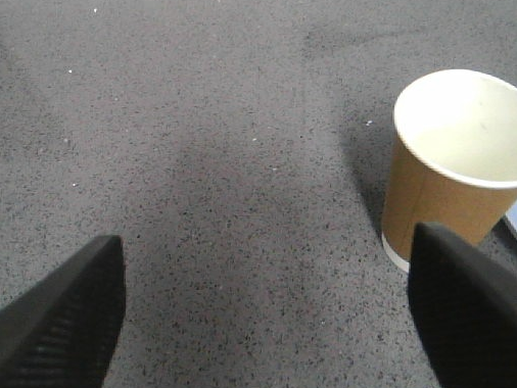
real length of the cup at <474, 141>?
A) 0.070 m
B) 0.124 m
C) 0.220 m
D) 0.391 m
B
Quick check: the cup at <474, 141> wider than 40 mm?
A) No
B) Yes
B
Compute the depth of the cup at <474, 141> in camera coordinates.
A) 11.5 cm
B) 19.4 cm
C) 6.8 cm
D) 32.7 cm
D
